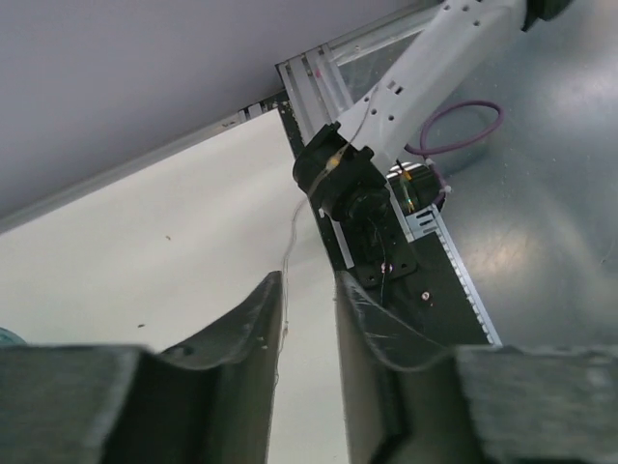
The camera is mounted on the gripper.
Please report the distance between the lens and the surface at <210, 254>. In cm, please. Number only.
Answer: 54.3
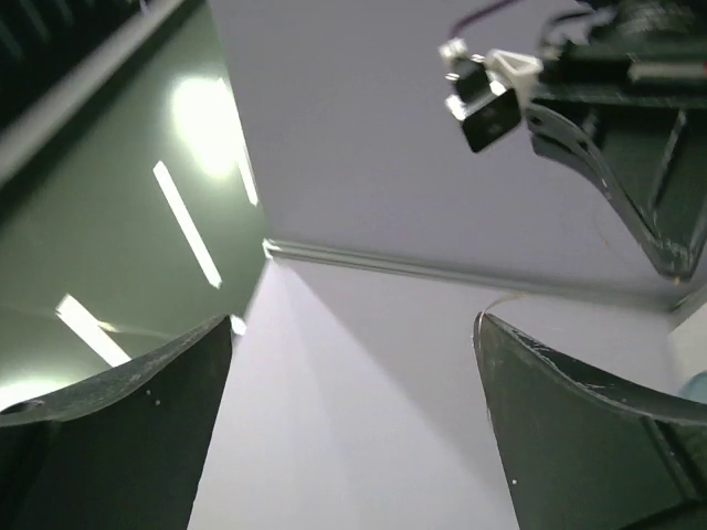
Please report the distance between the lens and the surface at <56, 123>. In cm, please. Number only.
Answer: 134.1
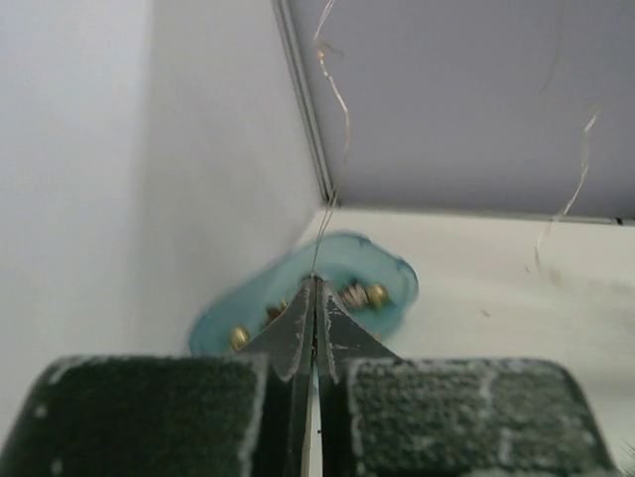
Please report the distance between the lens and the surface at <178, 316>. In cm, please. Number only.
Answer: 62.4
